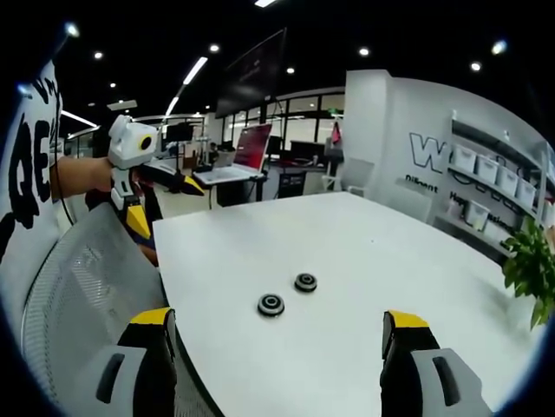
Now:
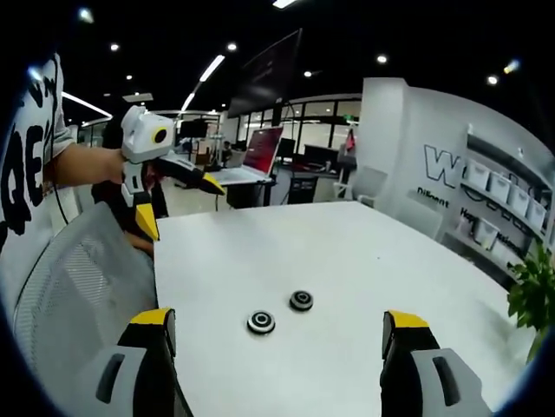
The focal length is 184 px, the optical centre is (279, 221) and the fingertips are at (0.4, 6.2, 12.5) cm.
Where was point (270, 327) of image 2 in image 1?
[280, 308]
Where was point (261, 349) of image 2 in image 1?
[273, 332]
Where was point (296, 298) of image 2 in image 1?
[300, 280]
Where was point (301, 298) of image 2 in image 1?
[305, 280]
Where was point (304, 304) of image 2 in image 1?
[309, 285]
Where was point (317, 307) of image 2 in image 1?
[321, 288]
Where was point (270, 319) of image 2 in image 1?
[279, 301]
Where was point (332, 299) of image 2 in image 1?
[334, 280]
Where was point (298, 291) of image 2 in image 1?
[302, 274]
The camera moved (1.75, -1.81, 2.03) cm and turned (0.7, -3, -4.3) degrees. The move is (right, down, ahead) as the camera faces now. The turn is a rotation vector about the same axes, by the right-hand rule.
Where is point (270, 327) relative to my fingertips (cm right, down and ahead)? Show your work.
Match in image 1: (280, 308)
Lens distortion: too large to triangulate
Estimated depth ≈ 24.8 cm
Right of the camera ≈ -1.3 cm
Down from the camera ≈ 16.1 cm
From the fingertips = (right, down, depth) − fingertips = (-1.3, 16.1, 24.8) − (0.4, 6.2, 12.5) = (-1.7, 9.9, 12.3) cm
Between the fingers? no
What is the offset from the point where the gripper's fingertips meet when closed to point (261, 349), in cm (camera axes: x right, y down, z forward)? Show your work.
Match in image 1: (273, 332)
Lens distortion: too large to triangulate
Estimated depth ≈ 22.1 cm
Right of the camera ≈ -2.6 cm
Down from the camera ≈ 18.6 cm
From the fingertips = (right, down, depth) − fingertips = (-2.6, 18.6, 22.1) − (0.4, 6.2, 12.5) = (-3.0, 12.4, 9.6) cm
Between the fingers? no
